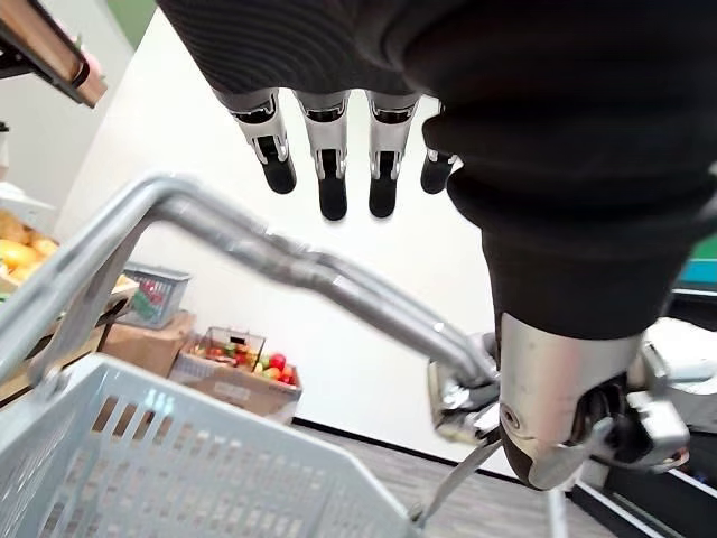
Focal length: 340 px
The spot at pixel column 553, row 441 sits 143 mm from the camera.
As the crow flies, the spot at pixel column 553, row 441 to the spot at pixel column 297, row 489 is 238 mm.
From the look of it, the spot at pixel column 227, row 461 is 280 mm from the camera.
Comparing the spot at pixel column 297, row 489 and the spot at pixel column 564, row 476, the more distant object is the spot at pixel column 297, row 489.
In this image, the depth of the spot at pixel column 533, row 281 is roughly 95 mm.
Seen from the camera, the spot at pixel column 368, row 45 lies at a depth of 64 mm.
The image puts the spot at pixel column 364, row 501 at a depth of 283 mm.
